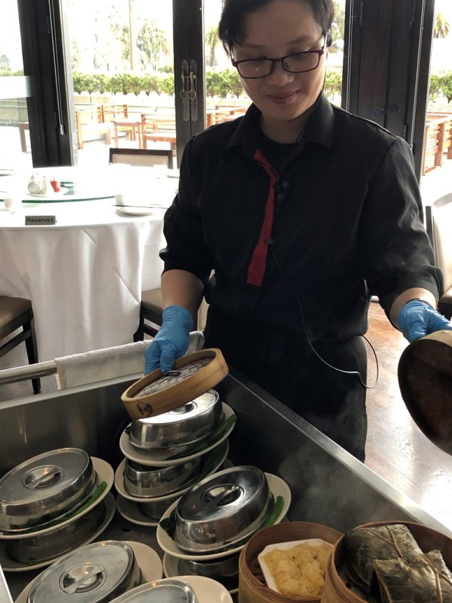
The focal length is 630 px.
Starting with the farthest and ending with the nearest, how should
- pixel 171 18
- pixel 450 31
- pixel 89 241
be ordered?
1. pixel 171 18
2. pixel 450 31
3. pixel 89 241

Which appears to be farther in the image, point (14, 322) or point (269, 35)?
point (14, 322)

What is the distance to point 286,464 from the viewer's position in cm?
99

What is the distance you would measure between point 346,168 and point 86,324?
67.7 inches

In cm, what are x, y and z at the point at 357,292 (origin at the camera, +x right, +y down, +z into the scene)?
(24, -2, 115)

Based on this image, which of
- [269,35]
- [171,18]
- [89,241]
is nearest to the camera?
[269,35]

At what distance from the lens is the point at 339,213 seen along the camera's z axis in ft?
3.57

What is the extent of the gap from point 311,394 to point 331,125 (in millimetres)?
496

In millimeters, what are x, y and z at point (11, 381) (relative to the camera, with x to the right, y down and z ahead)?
(-369, 138, 1079)

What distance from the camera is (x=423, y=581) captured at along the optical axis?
0.57m

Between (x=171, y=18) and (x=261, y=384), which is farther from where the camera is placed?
(x=171, y=18)

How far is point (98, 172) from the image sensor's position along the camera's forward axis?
12.7 ft

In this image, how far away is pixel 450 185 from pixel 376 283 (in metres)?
3.21

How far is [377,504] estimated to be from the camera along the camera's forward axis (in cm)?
79

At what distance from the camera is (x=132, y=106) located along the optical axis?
491 centimetres

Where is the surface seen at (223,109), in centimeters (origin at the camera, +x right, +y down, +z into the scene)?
(-2, -137, 449)

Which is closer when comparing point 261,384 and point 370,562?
point 370,562

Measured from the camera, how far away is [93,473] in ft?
3.22

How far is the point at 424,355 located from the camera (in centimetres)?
76

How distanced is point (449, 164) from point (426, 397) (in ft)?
11.3

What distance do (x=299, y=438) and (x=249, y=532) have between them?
177mm

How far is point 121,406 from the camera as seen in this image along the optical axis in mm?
1157

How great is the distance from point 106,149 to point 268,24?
445 centimetres
